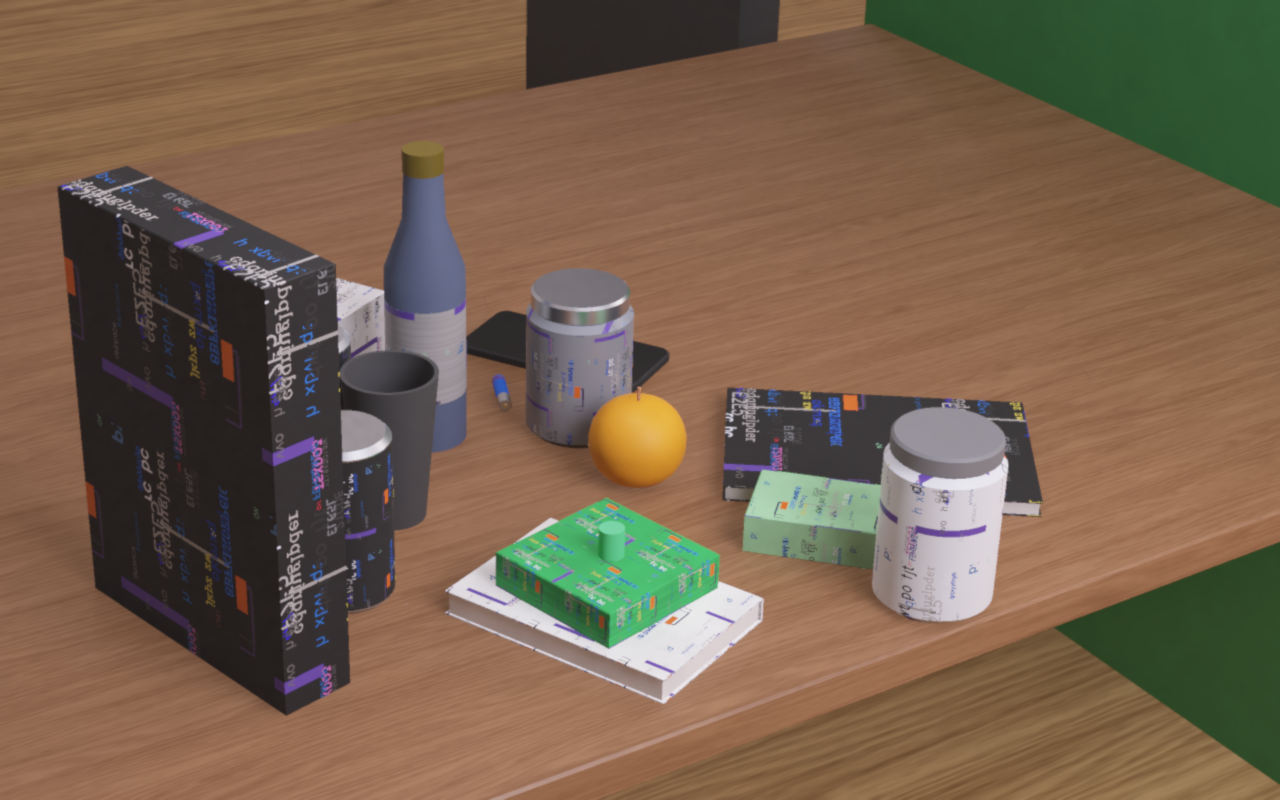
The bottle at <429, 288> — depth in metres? around 1.65 metres
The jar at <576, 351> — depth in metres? around 1.68 metres
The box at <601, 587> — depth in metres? around 1.46 metres
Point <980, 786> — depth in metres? around 2.35 metres
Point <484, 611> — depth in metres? around 1.49 metres
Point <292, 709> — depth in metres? around 1.41 metres
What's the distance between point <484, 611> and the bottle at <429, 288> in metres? around 0.27 metres
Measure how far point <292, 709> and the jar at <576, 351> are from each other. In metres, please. around 0.39 metres
